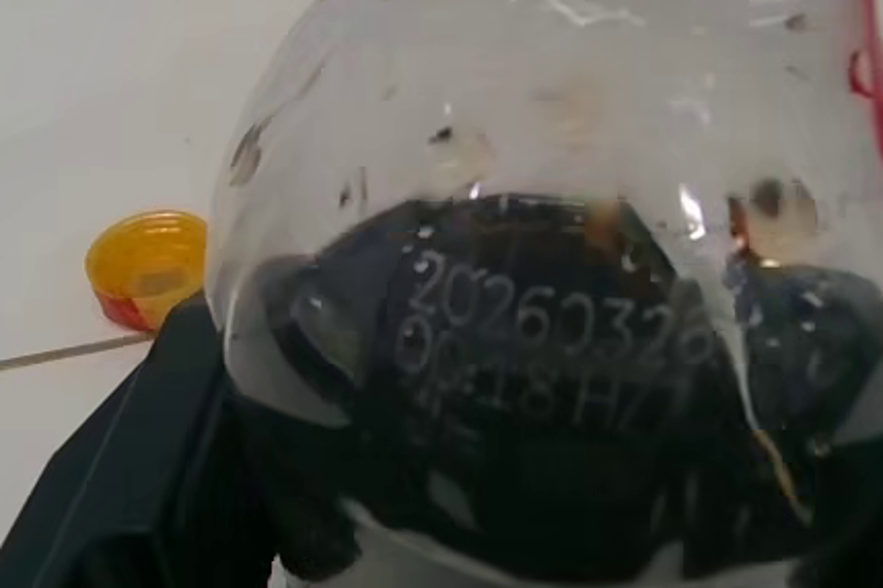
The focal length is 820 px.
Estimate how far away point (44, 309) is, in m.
0.190
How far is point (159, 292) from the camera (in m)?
0.184
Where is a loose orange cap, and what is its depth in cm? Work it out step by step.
Pixel: (145, 266)
Opposite edges: (101, 308), (198, 216)
Apparent size = √((198 - 101)² + (308 - 216)²) = 134 px
Physical size ≈ 3.0 cm
Depth = focal length · physical size / apparent size = 820 · 3.0 / 134 = 18.4 cm
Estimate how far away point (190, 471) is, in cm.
6.2
